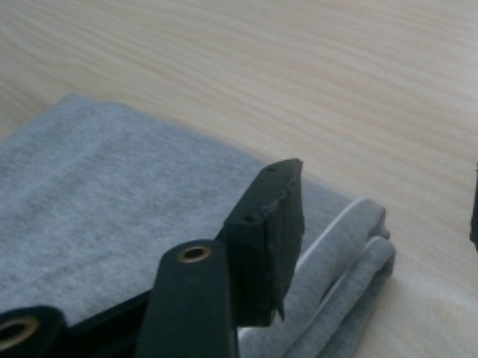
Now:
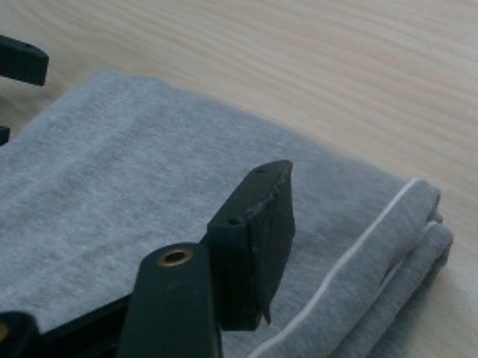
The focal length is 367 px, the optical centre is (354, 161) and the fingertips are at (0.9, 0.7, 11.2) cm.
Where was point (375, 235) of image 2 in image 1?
[318, 250]
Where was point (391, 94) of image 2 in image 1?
[348, 117]
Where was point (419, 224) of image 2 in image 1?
[360, 240]
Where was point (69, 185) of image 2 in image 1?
[33, 210]
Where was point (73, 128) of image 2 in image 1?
[38, 153]
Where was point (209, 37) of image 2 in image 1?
[178, 63]
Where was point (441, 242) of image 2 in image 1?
[383, 256]
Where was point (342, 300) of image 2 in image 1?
[288, 310]
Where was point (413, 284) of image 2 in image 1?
[355, 295]
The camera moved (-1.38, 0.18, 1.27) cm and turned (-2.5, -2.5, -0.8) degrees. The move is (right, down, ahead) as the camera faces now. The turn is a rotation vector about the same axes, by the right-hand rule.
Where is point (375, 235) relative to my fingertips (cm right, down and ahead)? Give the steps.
Same point in image 1: (318, 250)
Lens distortion: small
Corrected for the turn = (318, 250) rotated by (2.5, 2.5, 0.8) degrees = (333, 233)
Parallax in x = 333 - 375 = -42 px
Pixels from centre = 333 - 354 = -21 px
Depth = (focal length * move right - pixels from centre * move ahead) / parallax = (367 * (-1.38) - (-21) * 1.27) / (-42) = (-506.46 - (-26.67)) / (-42) = -479.79 / (-42) = 11.4 cm
Right of the camera = (x - centre x) * depth / focal length = (375 - 354) * 11.4 / 367 = 0.7 cm
Down from the camera = (y - centre y) * depth / focal length = (235 - 161) * 11.4 / 367 = 2.3 cm
Offset = (right, down, depth) - fingertips = (0.7, 2.3, 11.4) - (0.9, 0.7, 11.2) = (-0.2, 1.6, 0.2) cm
Between the fingers? maybe
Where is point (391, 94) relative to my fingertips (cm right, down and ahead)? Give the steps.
Same point in image 1: (348, 117)
Lens distortion: small
Corrected for the turn = (348, 117) rotated by (2.5, 2.5, 0.8) degrees = (365, 101)
Parallax in x = 365 - 391 = -26 px
Pixels from centre = 365 - 354 = 11 px
Depth = (focal length * move right - pixels from centre * move ahead) / parallax = (367 * (-1.38) - 11 * 1.27) / (-26) = (-506.46 - 13.97) / (-26) = -520.43 / (-26) = 20.0 cm
Right of the camera = (x - centre x) * depth / focal length = (391 - 354) * 20.0 / 367 = 2.0 cm
Down from the camera = (y - centre y) * depth / focal length = (94 - 161) * 20.0 / 367 = -3.7 cm
Offset = (right, down, depth) - fingertips = (2.0, -3.7, 20.0) - (0.9, 0.7, 11.2) = (1.1, -4.4, 8.8) cm
Between the fingers? no
